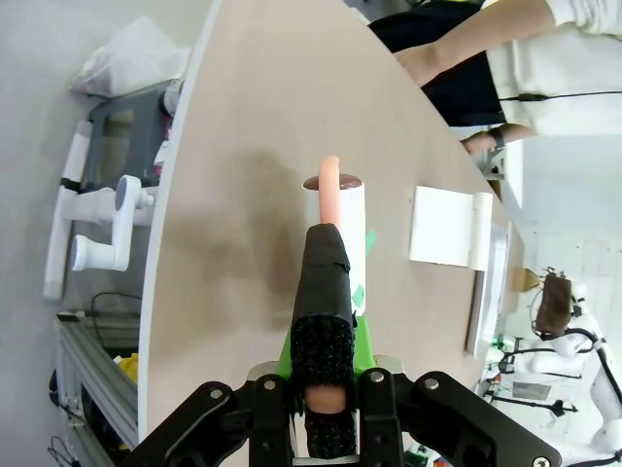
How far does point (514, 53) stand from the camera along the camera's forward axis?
0.504m

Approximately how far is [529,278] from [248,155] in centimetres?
320.8

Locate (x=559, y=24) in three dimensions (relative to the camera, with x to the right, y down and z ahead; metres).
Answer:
(0.424, -0.398, 0.416)

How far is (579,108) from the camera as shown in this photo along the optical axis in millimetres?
522

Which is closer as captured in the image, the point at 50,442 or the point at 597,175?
the point at 50,442

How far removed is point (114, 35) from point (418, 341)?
1141 millimetres

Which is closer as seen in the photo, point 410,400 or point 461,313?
point 410,400

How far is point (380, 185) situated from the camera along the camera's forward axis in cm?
38.2

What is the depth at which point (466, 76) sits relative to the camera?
24.01 inches

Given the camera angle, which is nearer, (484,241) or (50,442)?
(484,241)

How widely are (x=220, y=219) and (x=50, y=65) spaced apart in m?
0.949

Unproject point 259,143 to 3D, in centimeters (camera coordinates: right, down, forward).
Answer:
(-4.2, -7.8, 24.1)

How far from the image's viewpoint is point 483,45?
0.501 metres

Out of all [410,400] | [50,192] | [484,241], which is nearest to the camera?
[410,400]

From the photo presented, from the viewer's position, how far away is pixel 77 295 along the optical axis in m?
0.821

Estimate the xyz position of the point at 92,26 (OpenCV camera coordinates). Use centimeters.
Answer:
(-66.8, -66.7, 73.3)

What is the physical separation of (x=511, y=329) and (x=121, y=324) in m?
3.579

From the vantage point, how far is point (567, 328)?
96.2 cm

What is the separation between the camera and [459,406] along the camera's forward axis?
8.8 cm

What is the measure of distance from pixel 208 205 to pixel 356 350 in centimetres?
13.8

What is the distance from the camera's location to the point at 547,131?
2.095 feet

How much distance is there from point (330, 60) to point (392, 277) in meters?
0.261

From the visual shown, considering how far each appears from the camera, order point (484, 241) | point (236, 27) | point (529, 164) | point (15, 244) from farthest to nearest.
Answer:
point (529, 164), point (15, 244), point (484, 241), point (236, 27)
